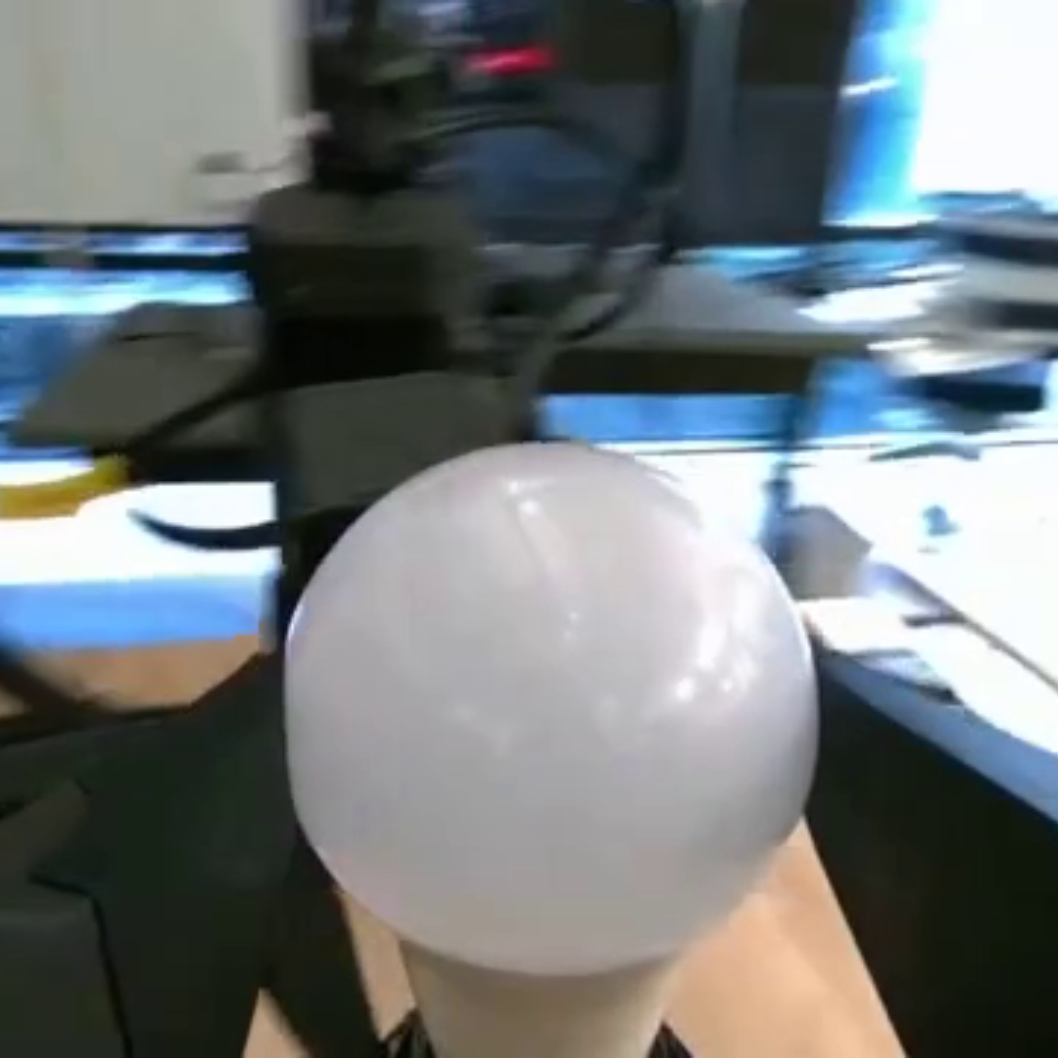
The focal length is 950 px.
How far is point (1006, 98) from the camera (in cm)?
317.2
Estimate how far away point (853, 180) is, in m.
3.225
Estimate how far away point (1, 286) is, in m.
2.599
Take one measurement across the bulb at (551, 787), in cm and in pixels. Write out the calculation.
True span ~ 5.4 cm
Endpoints: (551, 445), (551, 974)
Apparent span = 974 - 445 = 529 px
